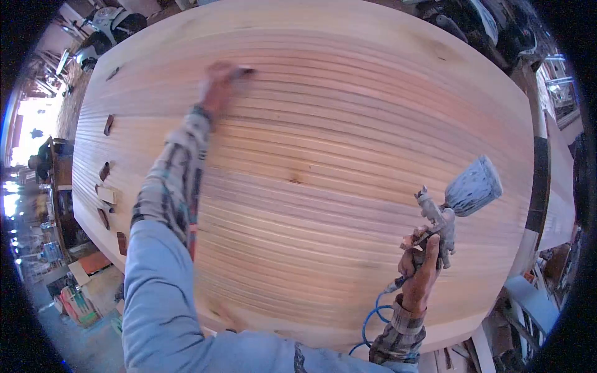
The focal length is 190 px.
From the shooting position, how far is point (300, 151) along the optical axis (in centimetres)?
37.8

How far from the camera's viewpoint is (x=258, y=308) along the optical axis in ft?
1.391

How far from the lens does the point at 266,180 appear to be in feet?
1.281

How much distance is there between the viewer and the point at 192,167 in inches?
11.91

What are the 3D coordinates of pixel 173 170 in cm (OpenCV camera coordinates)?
(-19.9, -1.7, 26.3)

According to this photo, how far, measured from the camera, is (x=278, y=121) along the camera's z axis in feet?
1.231

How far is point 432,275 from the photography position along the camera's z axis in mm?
225

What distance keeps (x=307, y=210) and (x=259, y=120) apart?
0.693ft

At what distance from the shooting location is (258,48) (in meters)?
0.352

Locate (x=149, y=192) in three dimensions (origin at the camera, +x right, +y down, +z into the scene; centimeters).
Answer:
(-22.7, 1.8, 22.9)

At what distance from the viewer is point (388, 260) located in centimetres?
36.6

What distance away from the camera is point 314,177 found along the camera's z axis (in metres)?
0.379

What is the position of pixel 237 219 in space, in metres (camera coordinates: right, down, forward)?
(-0.130, 0.084, 0.401)

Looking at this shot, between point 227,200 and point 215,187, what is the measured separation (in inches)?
1.70
